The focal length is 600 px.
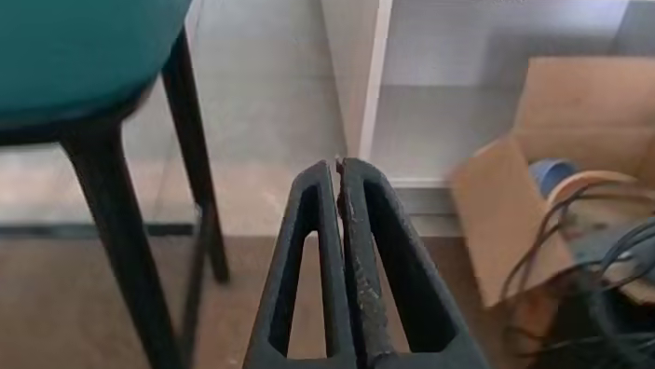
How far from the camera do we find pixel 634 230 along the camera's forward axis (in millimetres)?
771

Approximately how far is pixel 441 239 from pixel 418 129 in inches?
8.20

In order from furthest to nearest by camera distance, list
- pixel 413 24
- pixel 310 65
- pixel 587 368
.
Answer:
pixel 310 65 > pixel 413 24 > pixel 587 368

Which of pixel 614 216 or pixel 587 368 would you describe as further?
pixel 614 216

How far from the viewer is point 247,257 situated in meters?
1.021

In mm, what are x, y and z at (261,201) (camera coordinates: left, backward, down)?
(126, -1140, 34)

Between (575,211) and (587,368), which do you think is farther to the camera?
(575,211)

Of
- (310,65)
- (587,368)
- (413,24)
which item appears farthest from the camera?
(310,65)

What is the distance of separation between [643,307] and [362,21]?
58.4 centimetres

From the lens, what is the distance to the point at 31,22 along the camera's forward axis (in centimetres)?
30.6

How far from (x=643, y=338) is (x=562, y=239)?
23.3 cm

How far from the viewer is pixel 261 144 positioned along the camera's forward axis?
1290 millimetres

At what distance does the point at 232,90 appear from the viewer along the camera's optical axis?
1.449 metres

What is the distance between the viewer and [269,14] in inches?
70.07

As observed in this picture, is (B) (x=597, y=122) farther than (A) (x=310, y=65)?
No

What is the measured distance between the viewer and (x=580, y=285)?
0.697m

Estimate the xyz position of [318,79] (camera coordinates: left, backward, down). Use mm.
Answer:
(23, -1508, -262)

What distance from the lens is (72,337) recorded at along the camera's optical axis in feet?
2.875

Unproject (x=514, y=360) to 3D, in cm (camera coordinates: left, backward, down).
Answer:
(-28.2, -90.8, 26.5)

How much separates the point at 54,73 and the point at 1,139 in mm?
58

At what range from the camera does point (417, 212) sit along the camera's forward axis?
3.648 feet

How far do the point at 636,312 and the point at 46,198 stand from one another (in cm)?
98.3

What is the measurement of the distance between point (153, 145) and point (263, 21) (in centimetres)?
65.1
